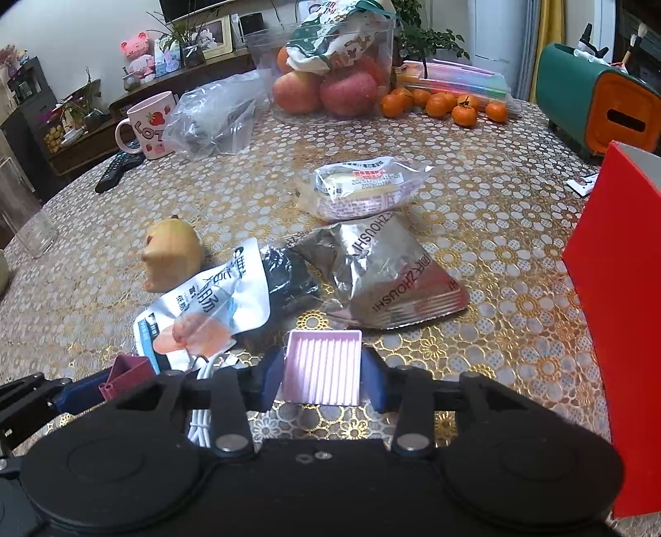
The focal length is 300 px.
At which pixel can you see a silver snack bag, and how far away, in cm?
(384, 273), 16.8 cm

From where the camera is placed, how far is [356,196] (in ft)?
0.657

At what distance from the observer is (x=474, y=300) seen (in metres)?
0.190

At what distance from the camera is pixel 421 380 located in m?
0.090

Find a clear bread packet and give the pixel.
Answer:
[360, 186]

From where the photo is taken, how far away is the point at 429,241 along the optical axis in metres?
0.228

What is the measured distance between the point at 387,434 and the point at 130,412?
5.08 inches

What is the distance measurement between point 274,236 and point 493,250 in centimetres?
18.0

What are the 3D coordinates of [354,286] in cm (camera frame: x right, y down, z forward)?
(1.6, 0.2, 16.5)

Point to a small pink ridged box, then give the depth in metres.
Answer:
(322, 368), 0.143 metres

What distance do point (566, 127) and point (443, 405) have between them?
446 mm

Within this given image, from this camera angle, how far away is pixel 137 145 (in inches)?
17.89

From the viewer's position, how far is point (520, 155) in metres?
0.300

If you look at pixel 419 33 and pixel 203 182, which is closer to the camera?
pixel 203 182

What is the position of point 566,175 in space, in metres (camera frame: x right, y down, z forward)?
(0.292, -0.129, 0.269)

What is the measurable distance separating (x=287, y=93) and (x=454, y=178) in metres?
0.279

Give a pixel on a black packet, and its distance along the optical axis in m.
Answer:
(289, 269), 0.193 m

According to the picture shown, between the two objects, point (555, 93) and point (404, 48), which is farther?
point (404, 48)

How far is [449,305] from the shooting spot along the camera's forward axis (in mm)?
178

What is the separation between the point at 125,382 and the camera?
0.417ft

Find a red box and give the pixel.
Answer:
(612,289)

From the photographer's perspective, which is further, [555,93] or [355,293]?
[555,93]
